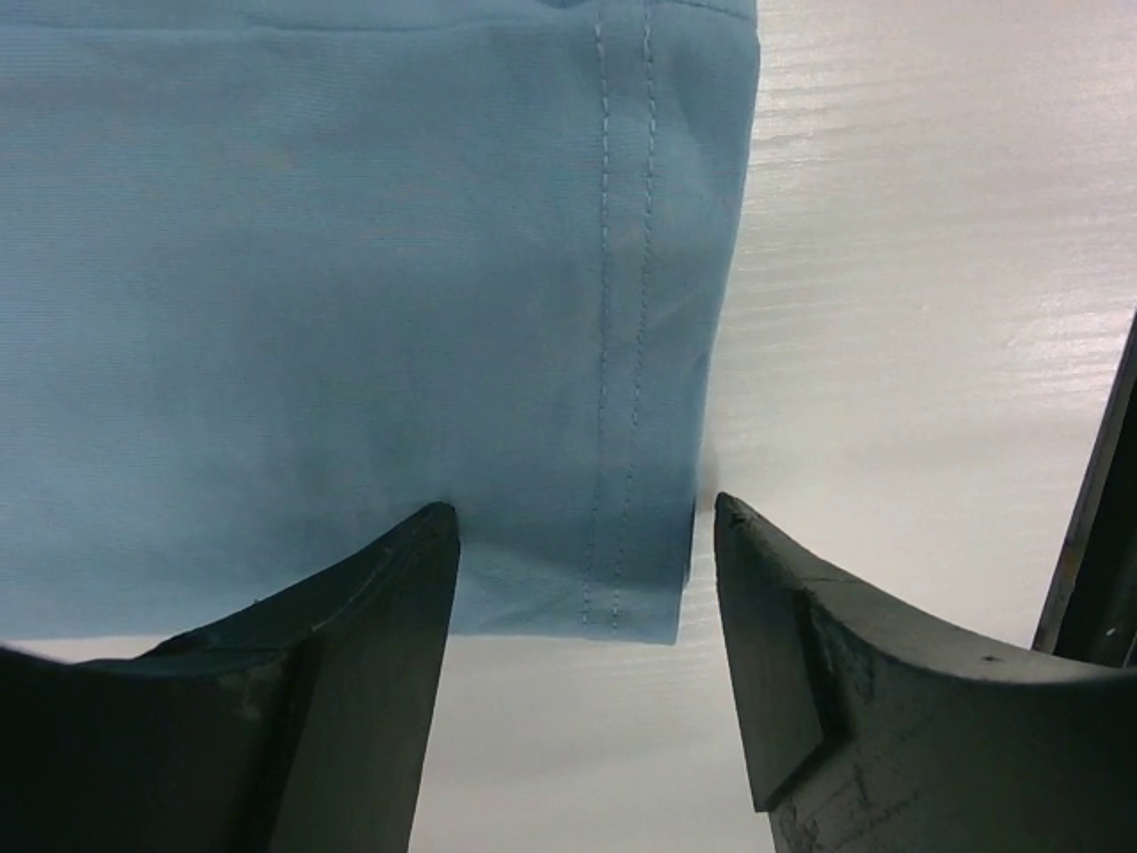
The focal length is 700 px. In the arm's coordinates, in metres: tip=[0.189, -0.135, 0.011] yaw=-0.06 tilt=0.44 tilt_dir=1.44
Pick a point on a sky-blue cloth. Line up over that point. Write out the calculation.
Sky-blue cloth: at (352, 262)
Spot straight below the gripper: (582, 516)
Offset right in the picture ≈ -0.040 m
Offset up in the picture ≈ 0.056 m
Picture right, in the arm's axes = (cos(yaw), sin(yaw)) = (cos(-0.06), sin(-0.06)) = (0.998, -0.060)
Picture up, in the arm's axes = (-sin(yaw), cos(yaw)) = (0.060, 0.998)
Move = offset right × picture right + offset up × picture up = -0.040 × (0.998, -0.060) + 0.056 × (0.060, 0.998) = (-0.037, 0.058) m
New position = tip + move = (0.189, -0.135) + (-0.037, 0.058) = (0.152, -0.077) m
Distance to move = √((-0.037)² + 0.058²) = 0.069 m
Lined up already (within 0.02 m)? 0.069 ≥ 0.02, so no
